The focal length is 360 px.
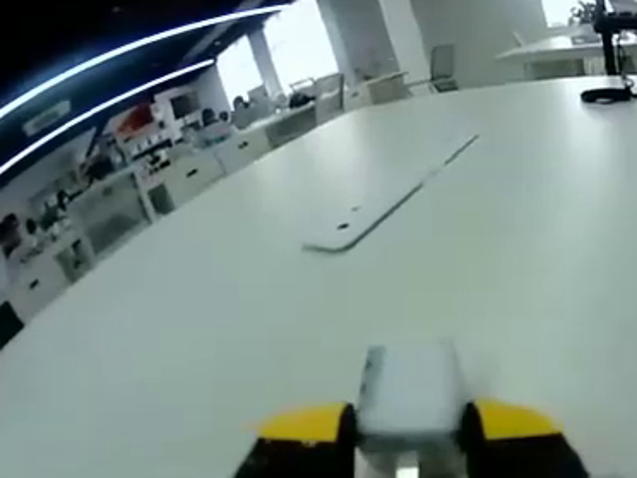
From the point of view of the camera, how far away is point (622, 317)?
12.0cm

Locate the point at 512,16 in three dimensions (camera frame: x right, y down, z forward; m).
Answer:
(2.333, -2.937, 3.515)

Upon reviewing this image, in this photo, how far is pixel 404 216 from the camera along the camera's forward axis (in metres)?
0.308

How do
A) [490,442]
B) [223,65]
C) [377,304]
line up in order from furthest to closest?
[223,65], [377,304], [490,442]

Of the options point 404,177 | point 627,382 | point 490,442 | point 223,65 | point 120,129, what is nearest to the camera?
point 490,442

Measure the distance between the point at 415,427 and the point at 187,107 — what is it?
5488 mm

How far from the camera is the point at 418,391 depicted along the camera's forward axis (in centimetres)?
10.4

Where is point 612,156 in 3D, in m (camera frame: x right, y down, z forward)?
(0.269, -0.080, 0.248)

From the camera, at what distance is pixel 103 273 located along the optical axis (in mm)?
600

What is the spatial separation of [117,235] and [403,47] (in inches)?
145.43

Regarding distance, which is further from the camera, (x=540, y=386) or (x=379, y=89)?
(x=379, y=89)

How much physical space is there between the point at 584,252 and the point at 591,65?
3.050m

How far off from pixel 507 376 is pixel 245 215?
16.84 inches

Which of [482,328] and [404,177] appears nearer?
[482,328]

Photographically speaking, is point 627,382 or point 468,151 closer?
point 627,382

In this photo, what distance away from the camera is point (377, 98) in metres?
3.224

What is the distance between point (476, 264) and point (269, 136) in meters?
2.552

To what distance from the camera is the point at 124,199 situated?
1.649 metres

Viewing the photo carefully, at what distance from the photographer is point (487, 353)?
0.484ft

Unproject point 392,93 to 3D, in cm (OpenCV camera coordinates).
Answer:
(69.2, -145.4, 333.8)

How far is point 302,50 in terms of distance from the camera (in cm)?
577.0

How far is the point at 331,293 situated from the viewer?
248 mm

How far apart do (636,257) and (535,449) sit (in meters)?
0.156
